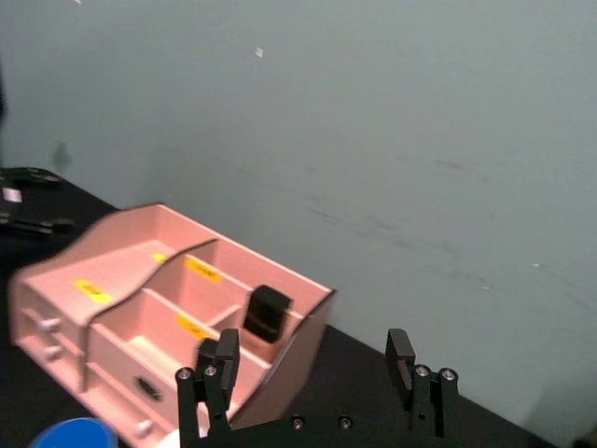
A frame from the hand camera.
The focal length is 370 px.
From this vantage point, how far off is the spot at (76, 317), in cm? It's about 34.8 cm away.
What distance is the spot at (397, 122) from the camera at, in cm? Looks like 47.7 cm.
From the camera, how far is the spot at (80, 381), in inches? It's roughly 14.0 in from the lens.
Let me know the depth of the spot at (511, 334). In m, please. Depth: 0.468 m.
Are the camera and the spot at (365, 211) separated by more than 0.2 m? Yes.
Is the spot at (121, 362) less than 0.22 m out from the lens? No.
